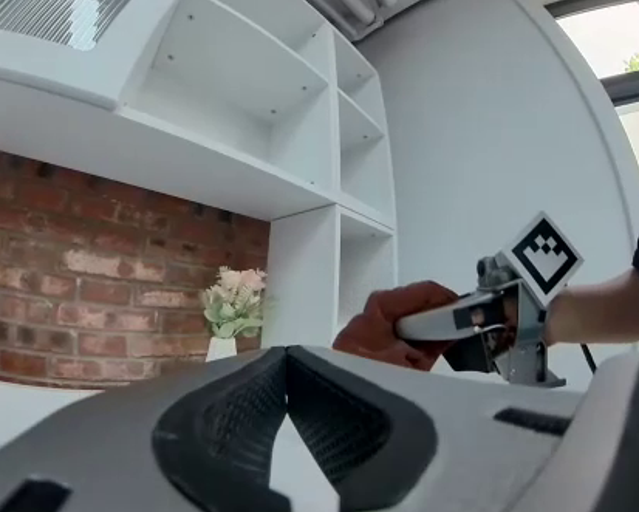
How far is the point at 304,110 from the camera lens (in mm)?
561

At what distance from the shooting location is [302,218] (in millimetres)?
542

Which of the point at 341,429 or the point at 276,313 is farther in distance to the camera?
the point at 276,313

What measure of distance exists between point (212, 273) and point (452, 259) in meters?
0.87

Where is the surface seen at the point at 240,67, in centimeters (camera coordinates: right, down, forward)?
(-17.4, -44.8, 43.0)

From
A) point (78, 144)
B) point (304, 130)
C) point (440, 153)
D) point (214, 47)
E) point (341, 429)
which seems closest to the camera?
point (341, 429)

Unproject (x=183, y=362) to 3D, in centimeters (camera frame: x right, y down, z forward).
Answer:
(-32.8, 27.6, 50.1)

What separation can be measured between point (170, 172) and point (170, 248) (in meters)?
0.23

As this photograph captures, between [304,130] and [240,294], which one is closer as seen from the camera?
[240,294]

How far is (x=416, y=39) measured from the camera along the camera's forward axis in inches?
40.01

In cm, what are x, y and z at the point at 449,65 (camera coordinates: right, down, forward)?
(69.7, -92.6, 91.1)

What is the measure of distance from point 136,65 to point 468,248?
3.504ft

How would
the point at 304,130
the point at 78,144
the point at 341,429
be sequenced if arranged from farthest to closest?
the point at 304,130, the point at 78,144, the point at 341,429

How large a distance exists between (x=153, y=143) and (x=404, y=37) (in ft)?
5.31

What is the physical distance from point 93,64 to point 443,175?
44.60 inches

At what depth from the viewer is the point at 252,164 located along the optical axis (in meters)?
0.32

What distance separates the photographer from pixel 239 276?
43.2cm

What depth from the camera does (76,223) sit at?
0.33 meters

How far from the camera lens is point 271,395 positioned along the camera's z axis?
0.10 metres

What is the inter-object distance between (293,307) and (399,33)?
1701mm

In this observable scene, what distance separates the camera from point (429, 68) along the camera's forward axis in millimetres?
979

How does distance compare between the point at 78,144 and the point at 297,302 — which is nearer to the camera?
the point at 78,144

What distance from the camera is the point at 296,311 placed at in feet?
1.70
